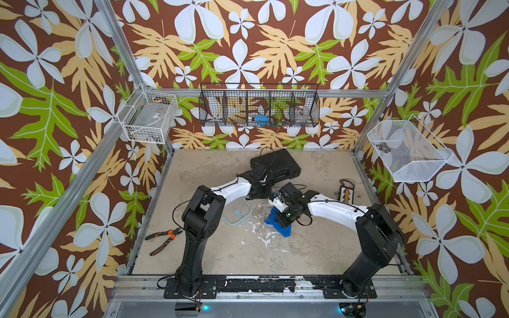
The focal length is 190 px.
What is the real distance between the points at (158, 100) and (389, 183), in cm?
121.3
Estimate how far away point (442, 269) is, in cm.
68.7
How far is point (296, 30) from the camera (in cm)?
75.7
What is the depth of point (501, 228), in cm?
51.2
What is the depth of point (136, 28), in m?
0.757
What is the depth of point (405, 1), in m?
0.700
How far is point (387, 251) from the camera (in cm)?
45.9
